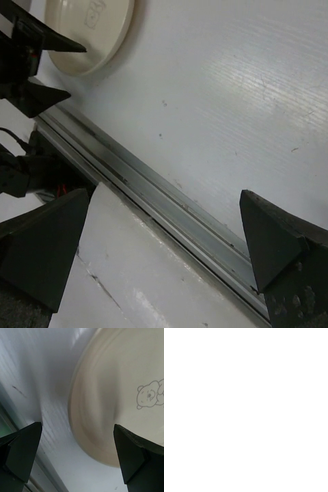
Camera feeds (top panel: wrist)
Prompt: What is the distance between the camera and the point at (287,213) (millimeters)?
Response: about 105 millimeters

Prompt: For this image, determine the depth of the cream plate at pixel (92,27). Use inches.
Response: about 16.1 inches

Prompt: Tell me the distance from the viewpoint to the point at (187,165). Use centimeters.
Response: about 32.0 centimeters

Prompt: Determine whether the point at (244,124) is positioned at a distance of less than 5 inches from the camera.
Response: no

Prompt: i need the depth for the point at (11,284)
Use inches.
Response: about 3.3 inches

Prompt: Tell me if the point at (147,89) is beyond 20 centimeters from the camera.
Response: yes

